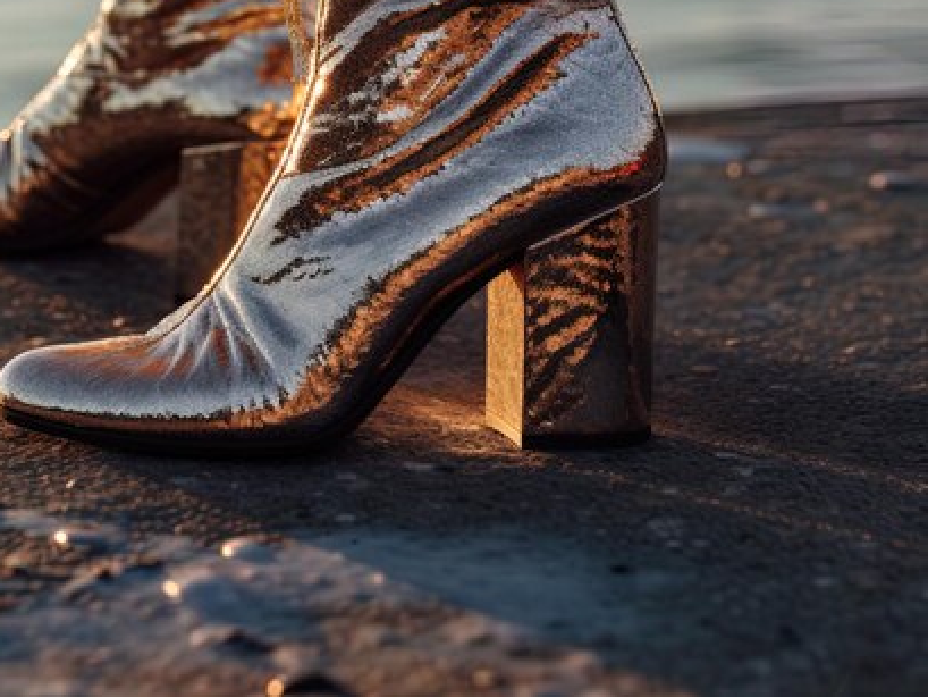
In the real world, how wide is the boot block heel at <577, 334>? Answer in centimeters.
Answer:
6.0 cm
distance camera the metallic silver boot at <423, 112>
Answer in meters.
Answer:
1.101 m
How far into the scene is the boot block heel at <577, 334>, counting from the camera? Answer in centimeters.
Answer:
109.9 cm
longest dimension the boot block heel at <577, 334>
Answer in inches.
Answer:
3.5 in
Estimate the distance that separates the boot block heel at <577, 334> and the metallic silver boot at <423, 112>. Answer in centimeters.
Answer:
9.6 cm
